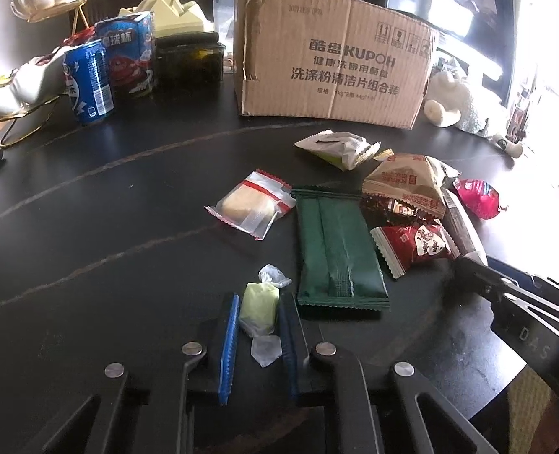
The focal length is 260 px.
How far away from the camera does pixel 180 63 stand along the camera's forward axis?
1.029 feet

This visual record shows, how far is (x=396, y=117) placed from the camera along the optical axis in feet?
0.95

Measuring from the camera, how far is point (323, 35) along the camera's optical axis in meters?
0.20

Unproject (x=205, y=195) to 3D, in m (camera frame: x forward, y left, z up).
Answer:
(0.179, 0.053, 0.023)

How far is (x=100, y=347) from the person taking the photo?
0.10m

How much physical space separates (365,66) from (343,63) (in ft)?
0.09

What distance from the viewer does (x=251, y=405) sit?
95mm

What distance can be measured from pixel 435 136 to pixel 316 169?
0.26 meters

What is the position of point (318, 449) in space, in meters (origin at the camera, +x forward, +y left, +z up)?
(0.083, -0.020, -0.099)

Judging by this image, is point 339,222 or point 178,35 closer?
point 339,222

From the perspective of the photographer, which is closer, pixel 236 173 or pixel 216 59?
pixel 236 173

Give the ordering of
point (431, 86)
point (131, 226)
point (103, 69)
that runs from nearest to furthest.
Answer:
point (131, 226) < point (103, 69) < point (431, 86)

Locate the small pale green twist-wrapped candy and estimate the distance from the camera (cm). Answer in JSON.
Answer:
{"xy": [259, 313], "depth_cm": 11.6}

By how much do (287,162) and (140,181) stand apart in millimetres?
124

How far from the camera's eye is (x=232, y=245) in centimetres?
15.3

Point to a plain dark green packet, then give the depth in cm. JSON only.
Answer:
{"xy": [335, 252], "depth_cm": 14.6}

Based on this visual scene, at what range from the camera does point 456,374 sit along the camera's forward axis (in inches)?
4.25

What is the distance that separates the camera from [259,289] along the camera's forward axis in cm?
12.4

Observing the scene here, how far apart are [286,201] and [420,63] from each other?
25.3 centimetres
